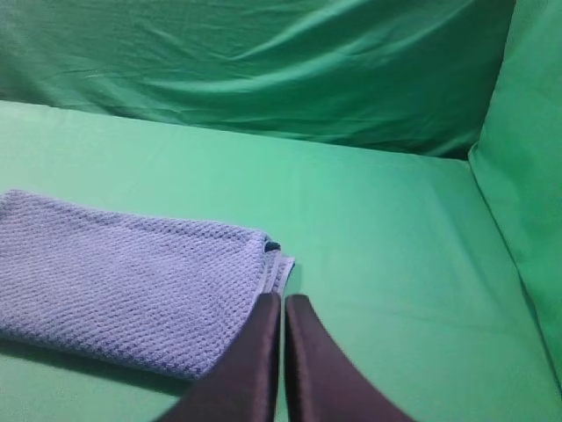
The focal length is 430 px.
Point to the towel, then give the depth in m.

(124, 281), 0.494 m

